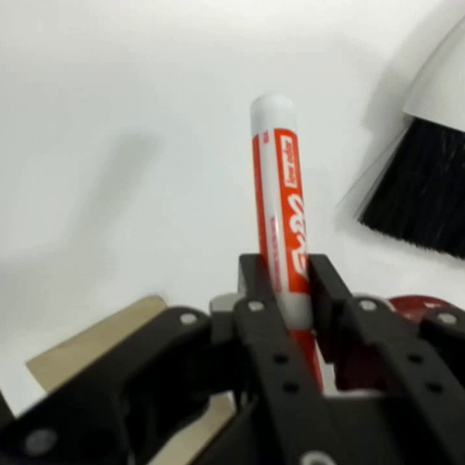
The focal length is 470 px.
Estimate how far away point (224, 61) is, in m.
0.252
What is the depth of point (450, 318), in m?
0.119
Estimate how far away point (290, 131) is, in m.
0.173
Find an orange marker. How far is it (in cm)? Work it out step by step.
Pixel: (279, 194)
Edges: (259, 244), (306, 239)
Size in the image = √((306 − 259)² + (244 − 239)²) = 47 px
Physical size ≈ 1.6 cm
Distance from the camera = focal length × physical size / size in the image = 470 × 1.6 / 47 = 16.0 cm
